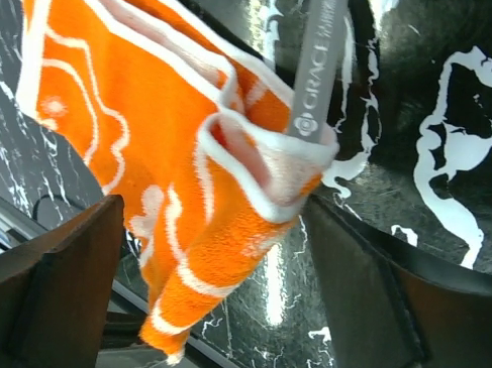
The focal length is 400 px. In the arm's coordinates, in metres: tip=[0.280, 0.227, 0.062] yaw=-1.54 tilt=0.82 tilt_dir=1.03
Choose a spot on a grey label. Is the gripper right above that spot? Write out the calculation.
Grey label: pixel (322, 44)
Going straight down, the gripper lands at: (217, 201)
Gap right in the picture ≈ 0.022 m
Gap up in the picture ≈ 0.057 m
Picture right, in the arm's axes = (cos(yaw), sin(yaw)) = (cos(-1.54), sin(-1.54)) = (0.031, -1.000)
Picture up, in the arm's axes = (-sin(yaw), cos(yaw)) = (1.000, 0.031)
Move = gap right × picture right + gap up × picture up = 0.022 × (0.031, -1.000) + 0.057 × (1.000, 0.031) = (0.058, -0.020) m
Goal = tip + move = (0.280, 0.227) + (0.058, -0.020) = (0.338, 0.207) m
Distance to move = √(0.058² + (-0.020)²) = 0.061 m
Lined up (within 0.02 m)? 0.061 ≥ 0.02, so no
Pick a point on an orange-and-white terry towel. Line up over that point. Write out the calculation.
Orange-and-white terry towel: pixel (175, 117)
Going straight down, the gripper lands at: (217, 201)
Gap right in the picture ≈ -0.057 m
Gap up in the picture ≈ 0.011 m
Picture right, in the arm's axes = (cos(yaw), sin(yaw)) = (cos(-1.54), sin(-1.54)) = (0.031, -1.000)
Picture up, in the arm's axes = (-sin(yaw), cos(yaw)) = (1.000, 0.031)
Move = gap right × picture right + gap up × picture up = -0.057 × (0.031, -1.000) + 0.011 × (1.000, 0.031) = (0.009, 0.057) m
Goal = tip + move = (0.280, 0.227) + (0.009, 0.057) = (0.289, 0.284) m
Distance to move = √(0.009² + 0.057²) = 0.058 m
Already lined up (within 0.02 m)? 0.058 ≥ 0.02, so no
